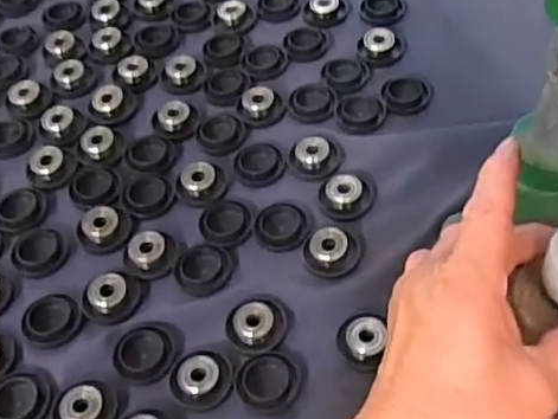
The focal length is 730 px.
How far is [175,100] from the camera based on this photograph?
50.4 centimetres

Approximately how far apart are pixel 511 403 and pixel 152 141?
11.92 inches

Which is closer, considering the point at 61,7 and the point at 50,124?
the point at 50,124

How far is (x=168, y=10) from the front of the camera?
578mm

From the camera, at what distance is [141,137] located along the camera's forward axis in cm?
49.5

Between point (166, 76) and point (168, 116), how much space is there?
0.144 ft

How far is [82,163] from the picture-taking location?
0.48 m

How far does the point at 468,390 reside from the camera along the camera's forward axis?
27.1 centimetres

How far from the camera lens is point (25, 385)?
39.2cm

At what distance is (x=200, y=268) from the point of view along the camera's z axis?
42.7cm

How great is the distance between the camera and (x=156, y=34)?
55.9 cm

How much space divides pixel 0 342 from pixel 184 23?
27.9 centimetres

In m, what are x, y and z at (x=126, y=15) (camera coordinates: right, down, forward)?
(-0.118, -0.150, 0.574)

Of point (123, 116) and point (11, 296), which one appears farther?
point (123, 116)

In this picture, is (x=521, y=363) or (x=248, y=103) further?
(x=248, y=103)

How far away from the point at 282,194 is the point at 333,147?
4.7cm

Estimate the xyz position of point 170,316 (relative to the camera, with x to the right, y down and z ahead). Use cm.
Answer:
(-6.1, 6.0, 41.3)

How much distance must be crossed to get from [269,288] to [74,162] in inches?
6.34

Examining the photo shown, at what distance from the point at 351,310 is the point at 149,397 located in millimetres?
116

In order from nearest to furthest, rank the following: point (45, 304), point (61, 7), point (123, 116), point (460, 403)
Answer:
point (460, 403), point (45, 304), point (123, 116), point (61, 7)

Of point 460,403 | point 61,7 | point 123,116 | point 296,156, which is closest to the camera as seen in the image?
point 460,403

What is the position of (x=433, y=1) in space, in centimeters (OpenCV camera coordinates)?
(11.5, -15.5, 54.4)

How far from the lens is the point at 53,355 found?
1.319ft
